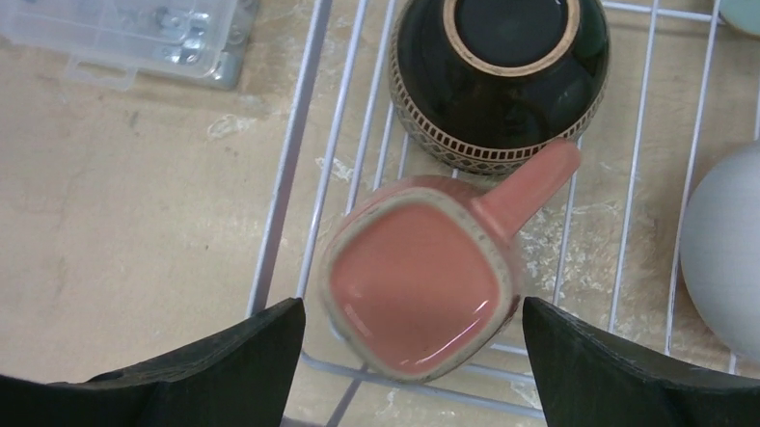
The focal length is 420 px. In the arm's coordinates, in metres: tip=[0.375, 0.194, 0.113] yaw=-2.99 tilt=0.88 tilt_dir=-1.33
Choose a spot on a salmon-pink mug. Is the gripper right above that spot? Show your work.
Salmon-pink mug: pixel (421, 262)
Spot straight below the gripper: (409, 304)
Gap right in the image ≈ 0.007 m
Gap up in the image ≈ 0.014 m
Image right, in the arm's axes = (cos(yaw), sin(yaw)) = (cos(-2.99), sin(-2.99)) = (-0.989, -0.151)
Image up, in the arm's axes = (-sin(yaw), cos(yaw)) = (0.151, -0.989)
Move = gap right · image right + gap up · image up = 0.007 · (-0.989, -0.151) + 0.014 · (0.151, -0.989) = (-0.005, -0.015) m
Target = tip + move = (0.375, 0.194) + (-0.005, -0.015) = (0.370, 0.179) m
Distance to move = √((-0.005)² + (-0.015)²) = 0.016 m
Lined up (within 0.02 m)? 0.016 < 0.02, so yes
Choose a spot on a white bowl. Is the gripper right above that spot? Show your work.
White bowl: pixel (750, 217)
Spot straight below the gripper: (409, 304)
Gap right in the image ≈ 0.143 m
Gap up in the image ≈ 0.032 m
Image right, in the arm's axes = (cos(yaw), sin(yaw)) = (cos(-2.99), sin(-2.99)) = (-0.989, -0.151)
Image up, in the arm's axes = (-sin(yaw), cos(yaw)) = (0.151, -0.989)
Move = gap right · image right + gap up · image up = 0.143 · (-0.989, -0.151) + 0.032 · (0.151, -0.989) = (-0.137, -0.053) m
Target = tip + move = (0.375, 0.194) + (-0.137, -0.053) = (0.238, 0.141) m
Distance to move = √((-0.137)² + (-0.053)²) = 0.147 m
Lined up (within 0.02 m)? 0.147 ≥ 0.02, so no
